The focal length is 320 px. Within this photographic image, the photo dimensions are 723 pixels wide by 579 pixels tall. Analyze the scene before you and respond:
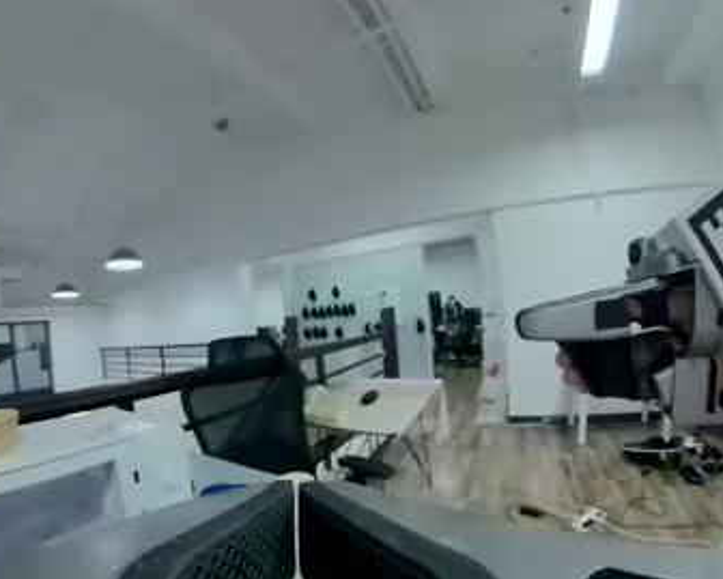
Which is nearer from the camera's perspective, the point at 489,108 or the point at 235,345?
the point at 235,345

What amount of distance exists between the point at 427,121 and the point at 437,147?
0.337m

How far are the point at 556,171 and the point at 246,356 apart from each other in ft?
11.517

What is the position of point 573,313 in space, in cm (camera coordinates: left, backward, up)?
(-15.5, -22.7, -1.4)

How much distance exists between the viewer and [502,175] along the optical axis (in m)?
3.350

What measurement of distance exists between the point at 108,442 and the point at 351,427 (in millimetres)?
1037

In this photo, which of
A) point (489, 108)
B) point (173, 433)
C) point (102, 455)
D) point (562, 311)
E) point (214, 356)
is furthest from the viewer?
point (489, 108)

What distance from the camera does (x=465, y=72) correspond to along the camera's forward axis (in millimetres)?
3092

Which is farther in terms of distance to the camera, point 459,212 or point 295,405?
point 459,212

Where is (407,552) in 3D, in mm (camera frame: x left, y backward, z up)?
(-13, -60, -57)

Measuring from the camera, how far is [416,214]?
3.573 m

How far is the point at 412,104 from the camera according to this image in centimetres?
344.4

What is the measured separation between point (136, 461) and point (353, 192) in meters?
3.602

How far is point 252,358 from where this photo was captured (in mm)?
1198

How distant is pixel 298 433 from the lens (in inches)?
48.46

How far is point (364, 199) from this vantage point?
3695 millimetres

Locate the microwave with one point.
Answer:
(54, 496)

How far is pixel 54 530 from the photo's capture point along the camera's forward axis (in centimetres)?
34.1

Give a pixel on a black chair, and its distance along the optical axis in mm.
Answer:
(248, 399), 1157 mm
